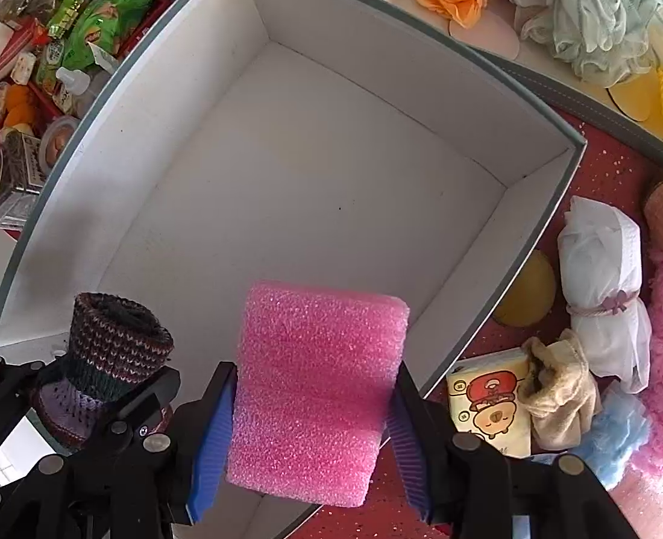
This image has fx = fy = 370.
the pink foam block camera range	10.5 cm
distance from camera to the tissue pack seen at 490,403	20.0 cm
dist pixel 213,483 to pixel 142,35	54.0 cm
